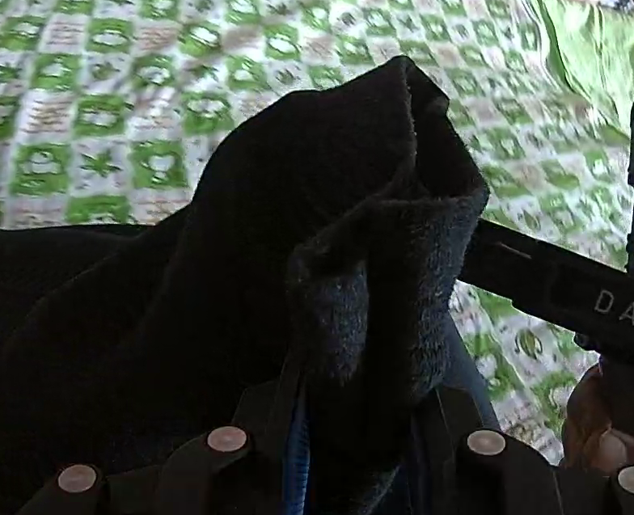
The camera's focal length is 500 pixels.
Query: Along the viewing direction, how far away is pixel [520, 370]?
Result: approx. 0.290m
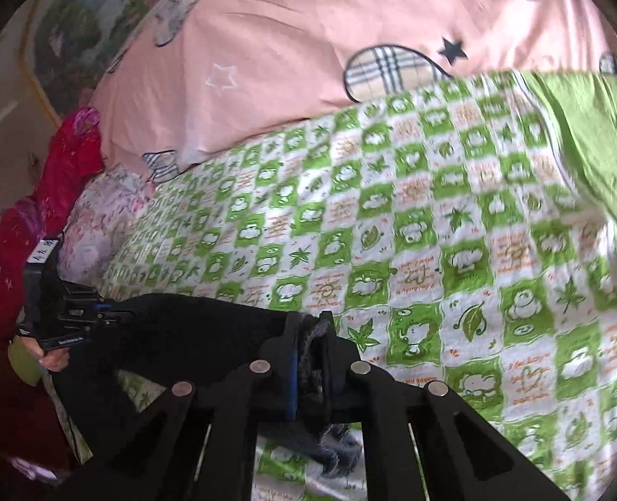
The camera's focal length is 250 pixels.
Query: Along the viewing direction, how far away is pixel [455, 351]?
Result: approx. 0.133m
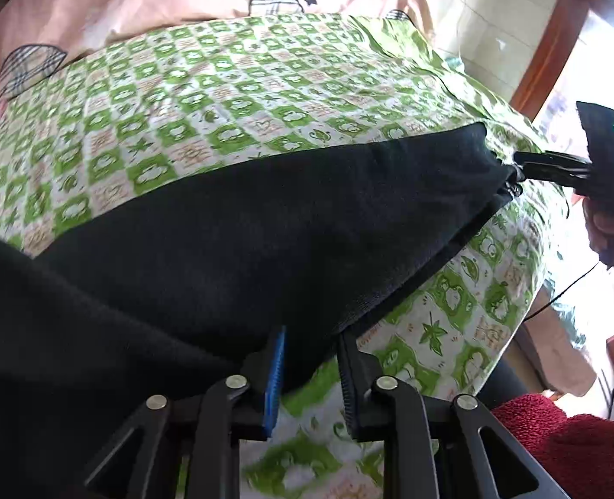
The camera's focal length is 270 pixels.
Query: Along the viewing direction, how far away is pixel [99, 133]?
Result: approx. 0.206m
